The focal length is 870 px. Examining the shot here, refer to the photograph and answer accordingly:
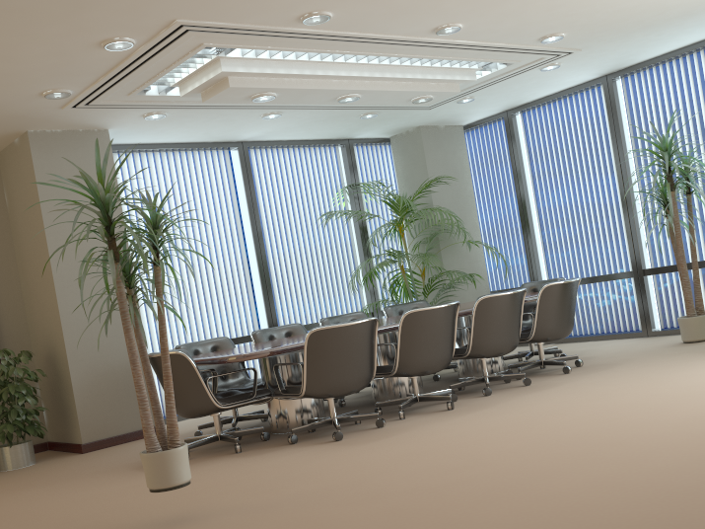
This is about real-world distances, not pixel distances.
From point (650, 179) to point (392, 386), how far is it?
13.7ft

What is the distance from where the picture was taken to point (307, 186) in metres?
11.0

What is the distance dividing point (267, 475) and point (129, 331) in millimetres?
1520

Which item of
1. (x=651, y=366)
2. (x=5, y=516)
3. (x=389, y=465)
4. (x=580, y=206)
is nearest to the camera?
(x=389, y=465)

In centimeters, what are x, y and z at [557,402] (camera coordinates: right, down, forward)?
(153, 103, 644)

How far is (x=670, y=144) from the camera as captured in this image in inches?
336

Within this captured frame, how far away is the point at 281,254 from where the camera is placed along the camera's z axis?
10636mm

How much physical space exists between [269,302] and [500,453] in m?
5.68

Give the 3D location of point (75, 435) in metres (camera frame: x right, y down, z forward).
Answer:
(-2.62, 1.62, 8.17)

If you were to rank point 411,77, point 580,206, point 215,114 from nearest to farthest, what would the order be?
point 411,77 < point 215,114 < point 580,206

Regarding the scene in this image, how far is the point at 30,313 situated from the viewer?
28.6ft

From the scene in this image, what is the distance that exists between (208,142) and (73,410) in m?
3.52

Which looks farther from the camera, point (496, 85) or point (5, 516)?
point (496, 85)

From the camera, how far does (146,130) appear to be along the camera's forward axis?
898 centimetres

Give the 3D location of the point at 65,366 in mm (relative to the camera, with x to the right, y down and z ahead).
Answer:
(-2695, 961, 8145)

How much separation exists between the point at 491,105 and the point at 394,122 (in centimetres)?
119

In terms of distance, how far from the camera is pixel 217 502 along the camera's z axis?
491cm

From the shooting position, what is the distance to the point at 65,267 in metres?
8.19

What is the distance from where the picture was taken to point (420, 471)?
191 inches

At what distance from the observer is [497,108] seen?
36.0 feet

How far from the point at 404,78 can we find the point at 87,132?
3.10 m

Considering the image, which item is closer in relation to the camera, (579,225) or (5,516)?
(5,516)

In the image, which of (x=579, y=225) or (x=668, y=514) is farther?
(x=579, y=225)
